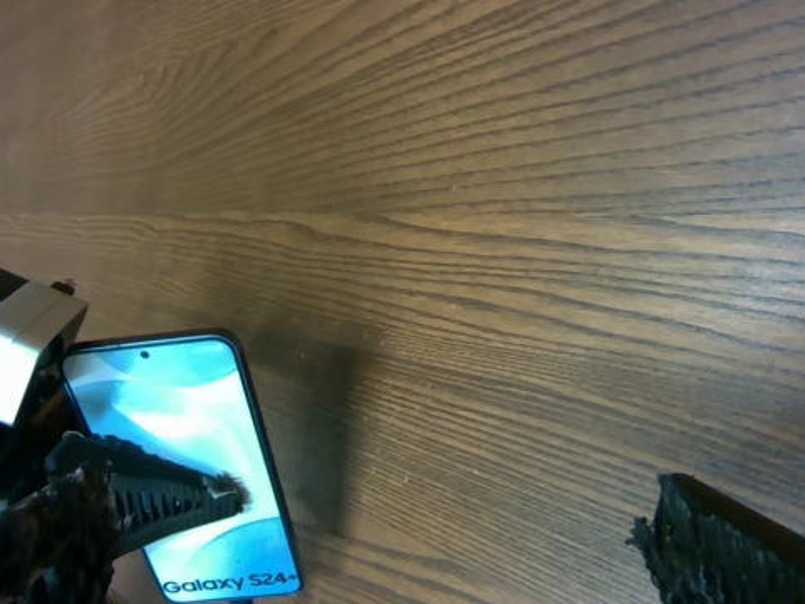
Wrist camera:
does the gripper need to shift left to line up with the phone
yes
How far should I advance the hand so its fingertips are level with the phone? A rough figure will do. Spell it out.
one hundred eighteen millimetres
